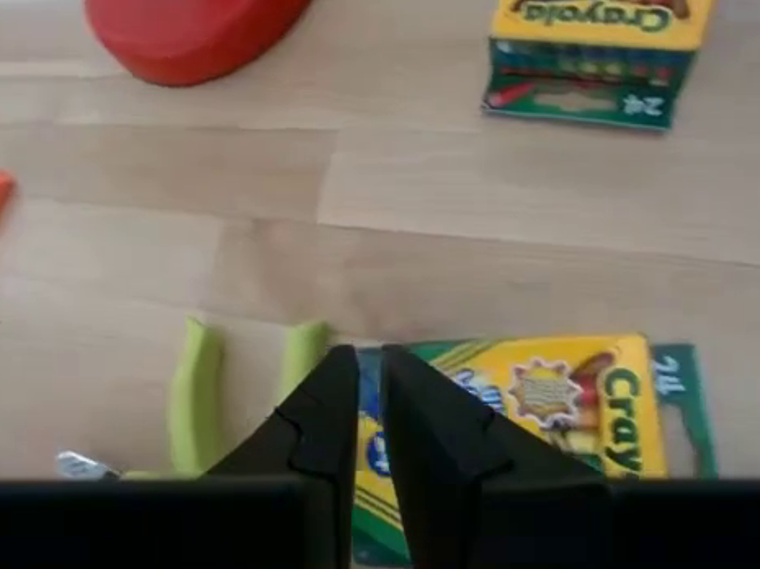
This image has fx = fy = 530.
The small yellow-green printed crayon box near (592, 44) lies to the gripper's right.
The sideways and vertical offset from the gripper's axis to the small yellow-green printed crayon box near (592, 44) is 8.6 centimeters to the right and 6.8 centimeters up.
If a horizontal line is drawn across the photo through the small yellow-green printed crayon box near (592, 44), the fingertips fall below it.
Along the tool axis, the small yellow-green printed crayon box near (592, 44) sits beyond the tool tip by 11.2 centimeters.
